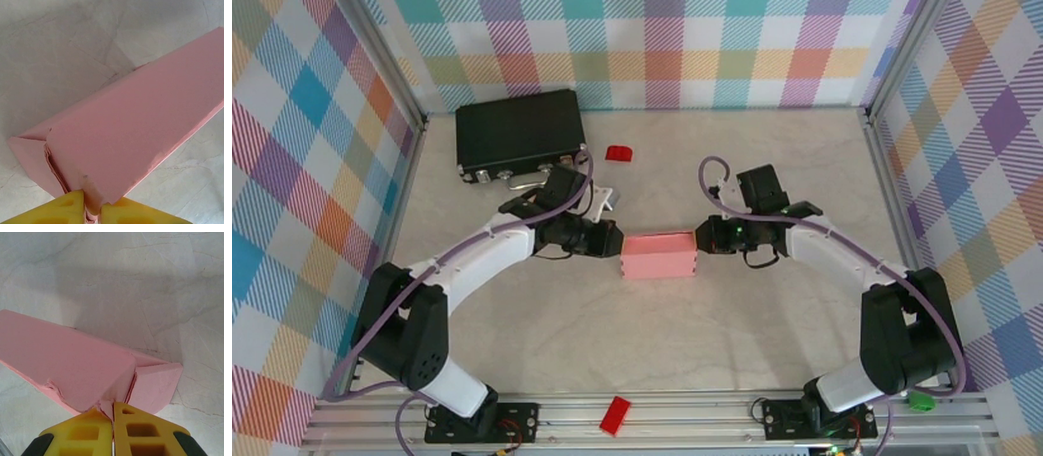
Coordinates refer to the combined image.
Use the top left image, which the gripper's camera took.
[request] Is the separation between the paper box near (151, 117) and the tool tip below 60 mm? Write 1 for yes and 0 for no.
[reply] 1
